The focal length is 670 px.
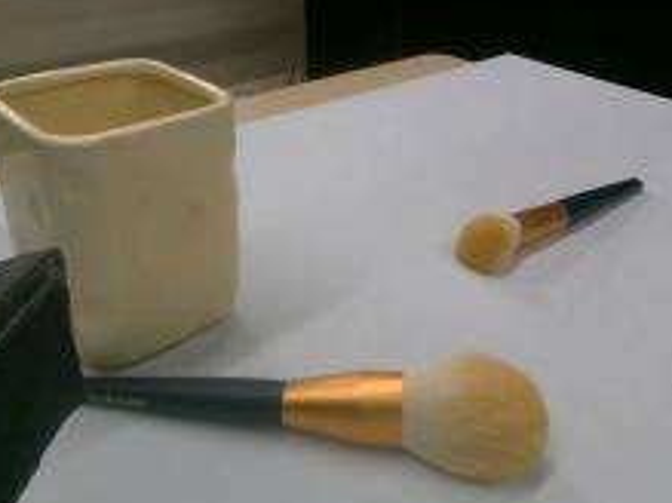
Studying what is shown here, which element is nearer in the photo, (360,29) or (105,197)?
(105,197)

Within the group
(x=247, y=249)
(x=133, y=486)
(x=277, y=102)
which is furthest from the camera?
(x=277, y=102)

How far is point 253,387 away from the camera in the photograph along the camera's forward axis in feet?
0.844

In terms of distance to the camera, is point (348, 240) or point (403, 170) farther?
point (403, 170)

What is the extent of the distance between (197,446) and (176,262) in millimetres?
73

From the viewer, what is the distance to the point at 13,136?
237 millimetres

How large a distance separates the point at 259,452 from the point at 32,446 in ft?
0.599

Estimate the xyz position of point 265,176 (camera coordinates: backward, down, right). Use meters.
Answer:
(-0.453, -0.052, -0.049)

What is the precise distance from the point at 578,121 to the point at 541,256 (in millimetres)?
236

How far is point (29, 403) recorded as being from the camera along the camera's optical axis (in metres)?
0.075

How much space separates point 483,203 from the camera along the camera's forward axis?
17.03 inches

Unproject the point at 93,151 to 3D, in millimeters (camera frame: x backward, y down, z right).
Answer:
(-226, -34, -84)

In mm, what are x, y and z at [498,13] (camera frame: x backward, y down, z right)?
(-1307, -470, 319)

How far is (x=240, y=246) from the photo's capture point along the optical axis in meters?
0.373

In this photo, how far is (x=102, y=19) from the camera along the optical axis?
1.526 metres

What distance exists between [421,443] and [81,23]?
151.7 centimetres

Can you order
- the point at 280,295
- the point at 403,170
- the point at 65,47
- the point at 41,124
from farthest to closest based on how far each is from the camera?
the point at 65,47
the point at 403,170
the point at 280,295
the point at 41,124

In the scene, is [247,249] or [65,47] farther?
[65,47]

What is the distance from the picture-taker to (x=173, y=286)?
27.6cm

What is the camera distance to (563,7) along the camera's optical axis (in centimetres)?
118.1

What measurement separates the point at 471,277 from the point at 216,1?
157.5 cm

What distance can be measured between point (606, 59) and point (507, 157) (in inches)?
30.70

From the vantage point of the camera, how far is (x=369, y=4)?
150.9cm
